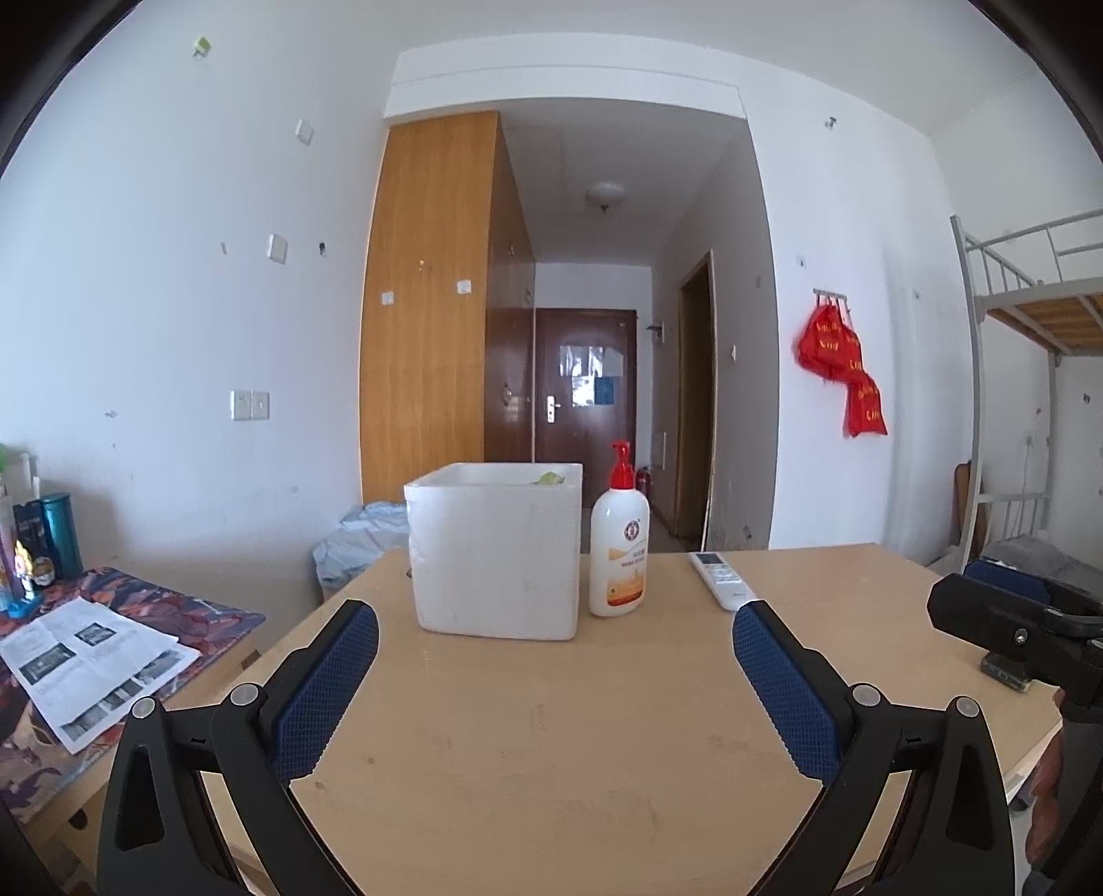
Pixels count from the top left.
The white foam box — how wide is it in reality in cm?
Answer:
~17.1 cm
How far off is the white remote from whoever took this picture in cm?
Answer:
~51.8 cm
Estimate how far from the lens the white foam box is. (Unit: cm)
Answer:
~40.0 cm
